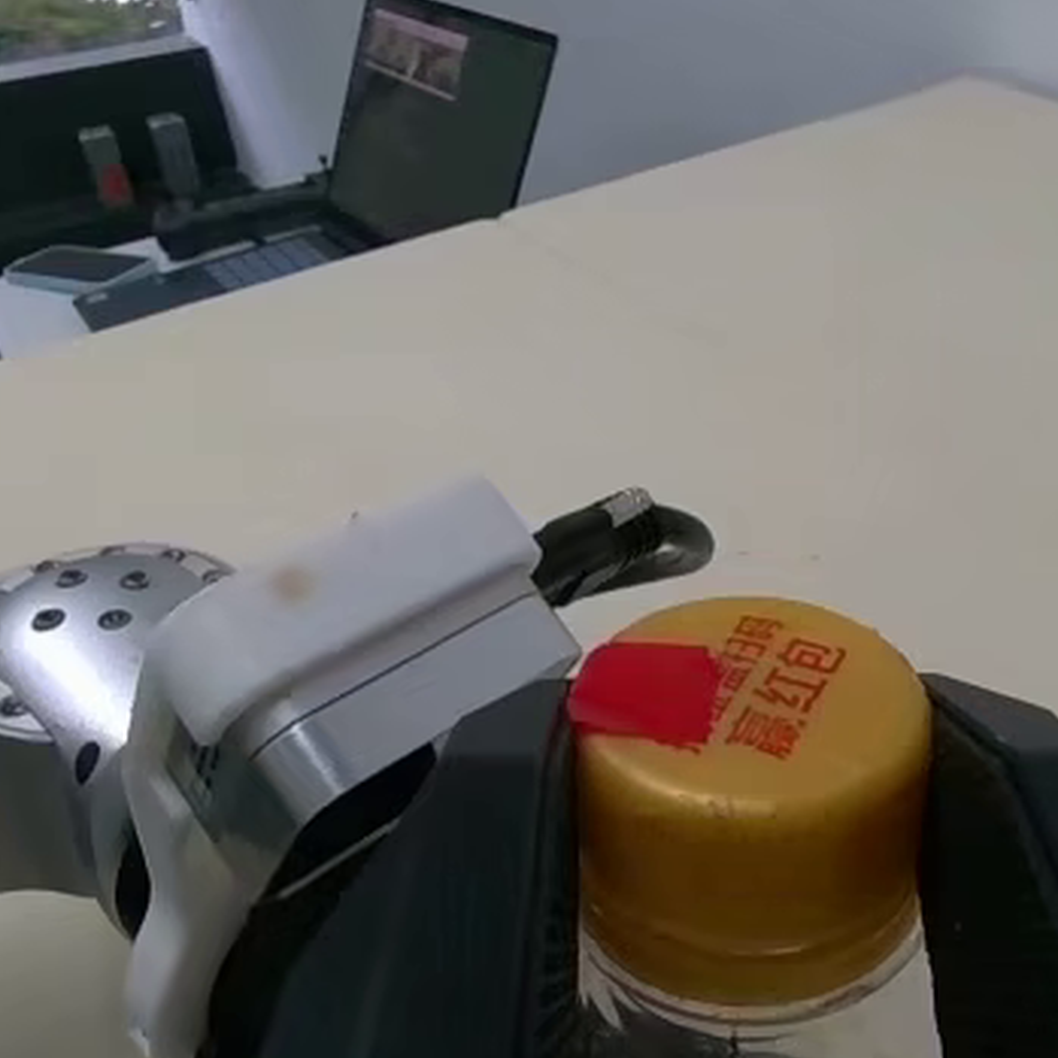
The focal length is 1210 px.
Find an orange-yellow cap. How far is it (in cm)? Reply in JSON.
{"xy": [747, 856], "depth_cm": 8.2}
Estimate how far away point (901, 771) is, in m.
0.085
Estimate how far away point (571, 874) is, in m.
0.083
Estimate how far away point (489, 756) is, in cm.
7.9
